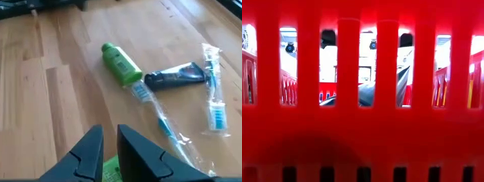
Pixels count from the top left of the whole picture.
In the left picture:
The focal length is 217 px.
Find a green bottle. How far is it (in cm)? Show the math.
Location: (121, 64)
Edges: (111, 71), (128, 56)
Size in the image = √((128 - 111)² + (71 - 56)²) = 23 px
Physical size ≈ 3.9 cm
Distance = focal length × physical size / size in the image = 217 × 3.9 / 23 = 36.8 cm
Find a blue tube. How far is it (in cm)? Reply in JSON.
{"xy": [176, 76], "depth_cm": 33.9}
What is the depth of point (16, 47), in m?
0.459
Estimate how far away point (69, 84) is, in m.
0.376
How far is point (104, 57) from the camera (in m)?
0.391
